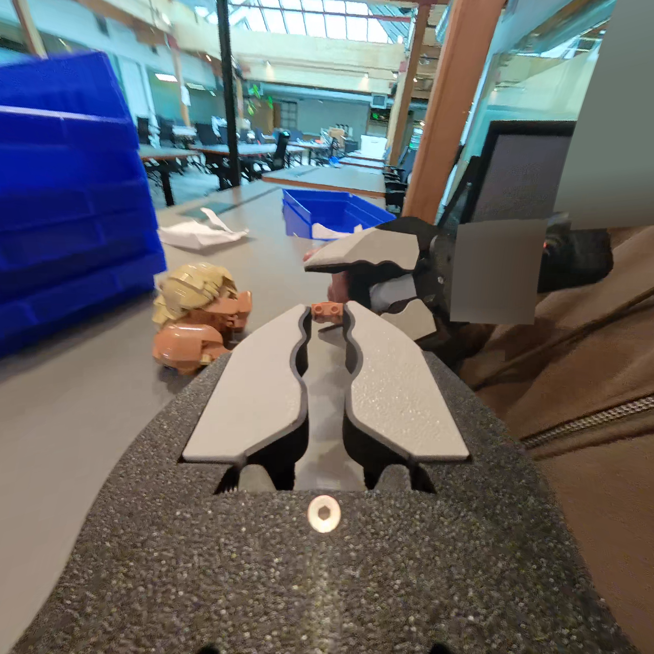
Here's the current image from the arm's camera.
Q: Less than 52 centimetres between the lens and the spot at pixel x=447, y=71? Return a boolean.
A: false
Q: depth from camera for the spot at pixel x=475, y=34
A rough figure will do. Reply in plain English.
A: 115 centimetres, roughly.
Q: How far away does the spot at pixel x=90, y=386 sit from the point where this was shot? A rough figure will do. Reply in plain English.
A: The depth is 22 centimetres.
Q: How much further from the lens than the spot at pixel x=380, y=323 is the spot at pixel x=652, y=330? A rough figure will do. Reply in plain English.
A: Around 4 centimetres, I think.
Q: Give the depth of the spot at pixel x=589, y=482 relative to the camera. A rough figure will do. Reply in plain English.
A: It's about 13 centimetres away.
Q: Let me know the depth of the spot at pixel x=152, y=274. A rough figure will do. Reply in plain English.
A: Maybe 33 centimetres.
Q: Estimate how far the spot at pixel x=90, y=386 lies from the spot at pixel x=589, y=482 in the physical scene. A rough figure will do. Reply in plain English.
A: ~33 centimetres
